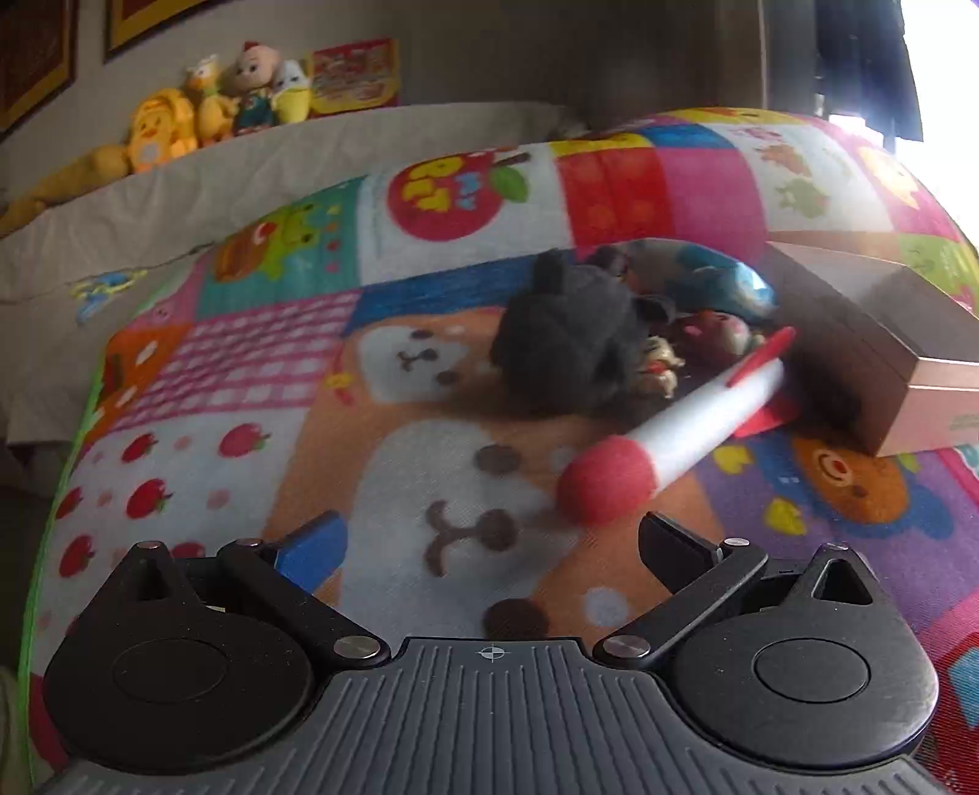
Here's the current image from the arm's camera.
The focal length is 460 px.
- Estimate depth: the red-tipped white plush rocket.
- 17.1 cm
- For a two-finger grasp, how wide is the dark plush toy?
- 7.0 cm
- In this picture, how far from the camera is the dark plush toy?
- 20.4 cm
